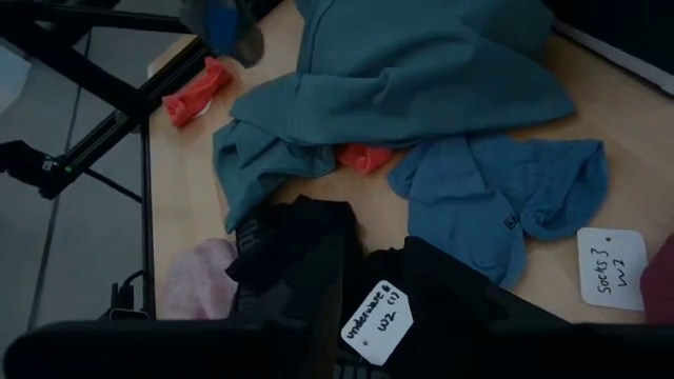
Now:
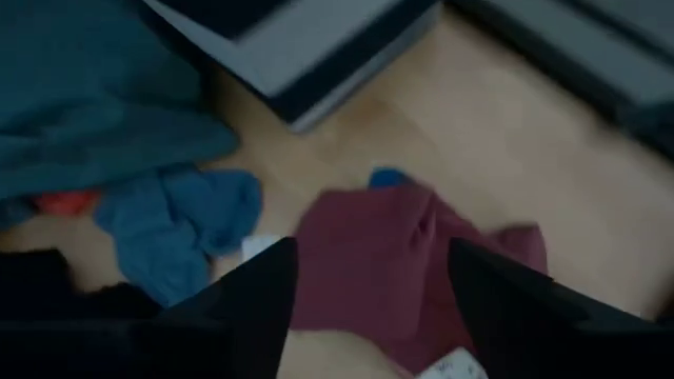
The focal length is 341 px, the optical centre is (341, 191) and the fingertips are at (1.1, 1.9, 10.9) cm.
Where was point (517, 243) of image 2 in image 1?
out of view
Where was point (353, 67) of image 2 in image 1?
out of view
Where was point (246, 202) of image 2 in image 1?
[587, 181]
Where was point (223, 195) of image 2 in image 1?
[553, 168]
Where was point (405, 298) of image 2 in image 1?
out of view
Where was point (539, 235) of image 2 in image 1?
out of view
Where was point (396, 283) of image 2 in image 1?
out of view
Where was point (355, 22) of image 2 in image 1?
out of view
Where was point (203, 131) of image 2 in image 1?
[540, 87]
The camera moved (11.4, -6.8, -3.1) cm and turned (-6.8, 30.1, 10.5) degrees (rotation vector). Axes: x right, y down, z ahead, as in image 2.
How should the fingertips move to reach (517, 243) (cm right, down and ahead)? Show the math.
Same point in image 1: out of view, so can't triangulate
Estimated depth ≈ 27.6 cm
Right of the camera ≈ 14.4 cm
Down from the camera ≈ 4.3 cm
Offset = (right, down, depth) - fingertips = (14.4, 4.3, 27.6) - (1.1, 1.9, 10.9) = (13.3, 2.4, 16.7) cm
Between the fingers? no
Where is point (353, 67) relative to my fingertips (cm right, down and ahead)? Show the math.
Same point in image 1: out of view, so can't triangulate
Estimated depth ≈ 29.8 cm
Right of the camera = (x - centre x) * depth / focal length = (353 - 341) * 29.8 / 341 = 1.0 cm
Down from the camera = (y - centre y) * depth / focal length = (67 - 191) * 29.8 / 341 = -10.8 cm
Offset = (right, down, depth) - fingertips = (1.0, -10.8, 29.8) - (1.1, 1.9, 10.9) = (-0.1, -12.7, 18.9) cm
Between the fingers? no
